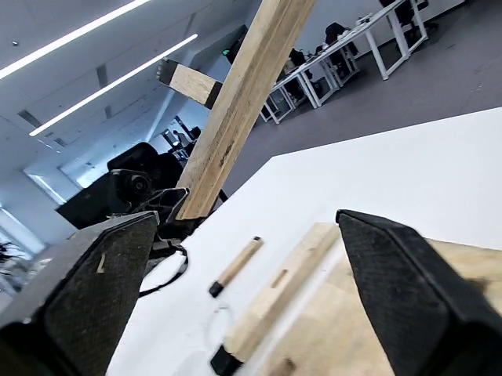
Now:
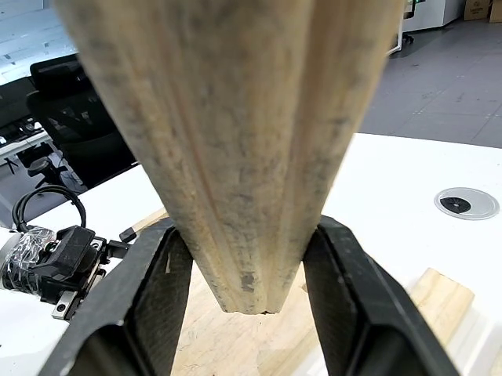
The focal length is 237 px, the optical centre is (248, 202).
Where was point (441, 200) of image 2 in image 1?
out of view
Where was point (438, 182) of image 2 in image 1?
out of view
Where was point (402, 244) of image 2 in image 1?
out of view
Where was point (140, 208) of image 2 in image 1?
[217, 262]
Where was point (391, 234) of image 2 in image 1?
out of view
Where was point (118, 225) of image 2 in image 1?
[201, 282]
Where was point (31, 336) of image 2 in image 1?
out of view
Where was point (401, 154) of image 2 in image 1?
[493, 128]
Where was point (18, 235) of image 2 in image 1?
hidden
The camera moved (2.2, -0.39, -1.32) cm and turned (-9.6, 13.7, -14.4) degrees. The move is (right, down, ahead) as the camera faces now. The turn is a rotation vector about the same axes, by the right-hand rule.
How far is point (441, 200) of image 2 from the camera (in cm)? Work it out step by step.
Same point in image 1: out of view, so can't triangulate
Depth by eye ≈ 29.2 cm
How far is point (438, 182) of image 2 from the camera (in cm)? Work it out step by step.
Same point in image 1: out of view, so can't triangulate
Depth by eye ≈ 31.7 cm
